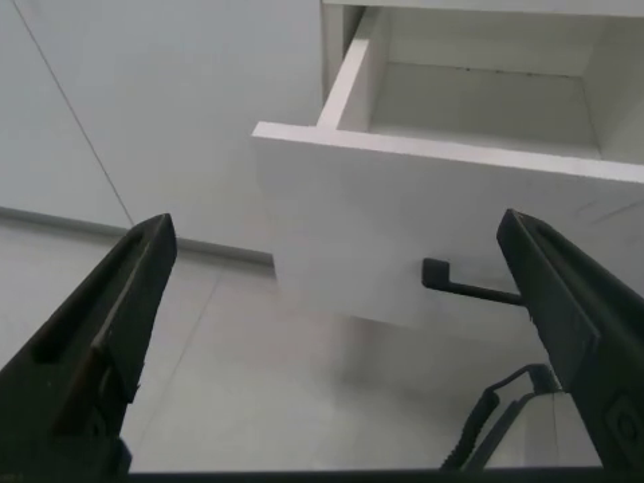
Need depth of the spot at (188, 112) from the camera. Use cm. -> 58.4
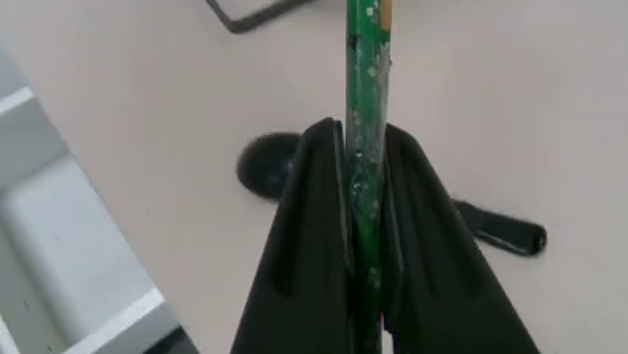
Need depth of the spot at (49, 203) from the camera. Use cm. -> 71.0
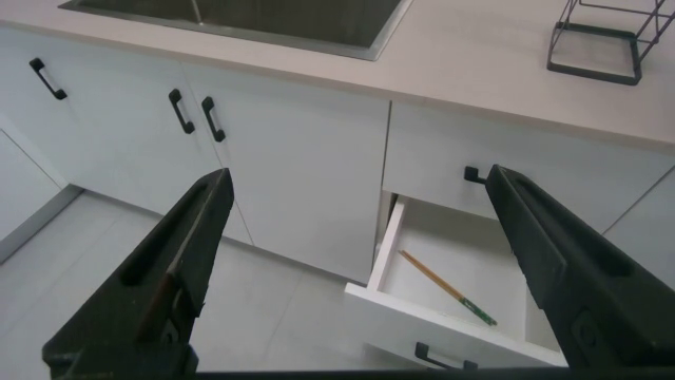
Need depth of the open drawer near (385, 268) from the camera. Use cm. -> 64.5
